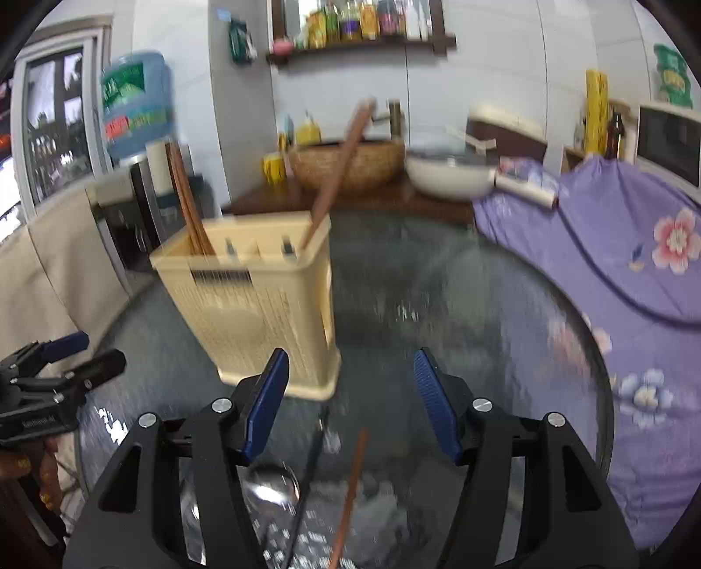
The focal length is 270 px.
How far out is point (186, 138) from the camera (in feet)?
2.473

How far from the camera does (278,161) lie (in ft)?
3.235

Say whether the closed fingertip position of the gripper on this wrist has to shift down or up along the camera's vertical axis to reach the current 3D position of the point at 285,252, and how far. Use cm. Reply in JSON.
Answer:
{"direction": "up", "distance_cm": 6.3}

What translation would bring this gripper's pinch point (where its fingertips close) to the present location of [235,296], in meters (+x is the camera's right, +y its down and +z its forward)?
(-0.081, -0.026, 0.048)

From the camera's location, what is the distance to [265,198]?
0.837 meters

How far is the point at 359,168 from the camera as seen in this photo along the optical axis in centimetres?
69.9

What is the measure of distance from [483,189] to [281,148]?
84.0 cm

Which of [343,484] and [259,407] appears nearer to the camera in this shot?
[259,407]

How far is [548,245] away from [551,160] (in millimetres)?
650

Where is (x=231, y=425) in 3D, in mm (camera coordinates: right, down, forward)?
(-35, 42, 66)

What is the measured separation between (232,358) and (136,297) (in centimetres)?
35.8

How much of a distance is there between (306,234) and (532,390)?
0.273 meters

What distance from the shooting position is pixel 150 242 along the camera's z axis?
70.7cm

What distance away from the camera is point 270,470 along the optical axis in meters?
0.165

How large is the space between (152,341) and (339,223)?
17.73 inches

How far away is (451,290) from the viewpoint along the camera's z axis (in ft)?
1.217

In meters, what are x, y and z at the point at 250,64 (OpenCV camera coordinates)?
(-0.397, -0.869, 0.755)

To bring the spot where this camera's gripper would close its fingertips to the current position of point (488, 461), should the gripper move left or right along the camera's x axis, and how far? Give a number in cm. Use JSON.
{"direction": "right", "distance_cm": 3.2}

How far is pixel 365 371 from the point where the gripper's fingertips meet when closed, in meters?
0.153

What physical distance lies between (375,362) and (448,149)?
2.263 ft

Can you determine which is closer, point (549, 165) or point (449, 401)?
point (449, 401)

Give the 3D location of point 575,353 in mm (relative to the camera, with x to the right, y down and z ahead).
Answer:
(285, 90, 244)

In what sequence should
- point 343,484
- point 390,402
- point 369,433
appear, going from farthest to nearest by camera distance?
point 390,402 > point 369,433 > point 343,484

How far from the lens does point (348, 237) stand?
53.3 cm

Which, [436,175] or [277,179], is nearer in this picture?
[436,175]

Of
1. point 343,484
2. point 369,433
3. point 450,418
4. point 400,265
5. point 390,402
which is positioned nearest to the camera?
point 450,418

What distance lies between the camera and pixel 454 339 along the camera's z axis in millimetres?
295
